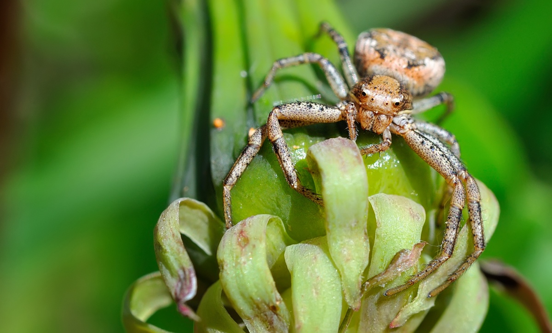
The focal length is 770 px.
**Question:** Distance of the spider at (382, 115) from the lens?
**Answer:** Roughly 1.4 inches

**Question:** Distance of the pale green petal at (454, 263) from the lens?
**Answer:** Roughly 1.3 inches

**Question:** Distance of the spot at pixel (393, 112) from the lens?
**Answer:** Roughly 1.4 inches

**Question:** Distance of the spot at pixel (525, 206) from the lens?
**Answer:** Roughly 1.9 inches

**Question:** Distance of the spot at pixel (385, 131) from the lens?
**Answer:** Roughly 1.4 inches

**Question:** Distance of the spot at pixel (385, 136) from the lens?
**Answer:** Roughly 1.4 inches

